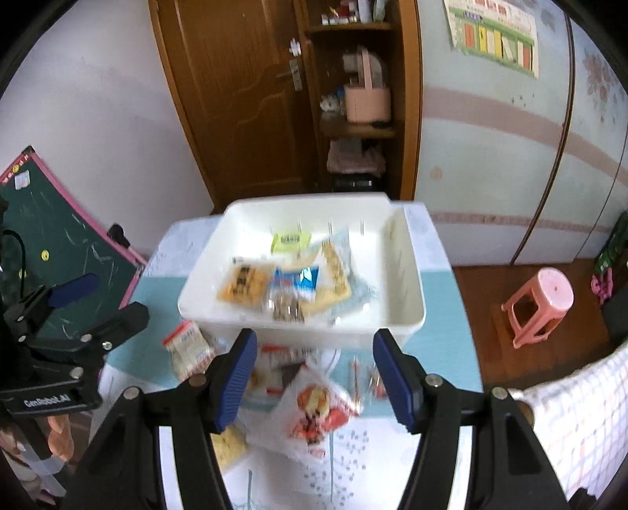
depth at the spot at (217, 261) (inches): 15
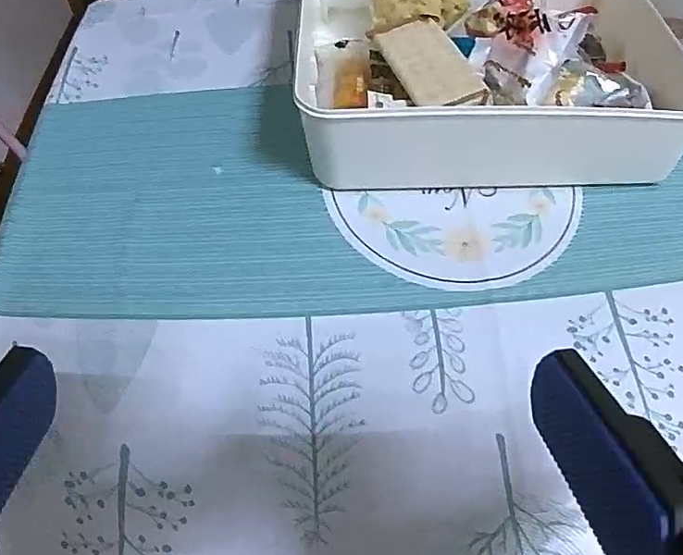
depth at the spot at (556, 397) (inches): 4
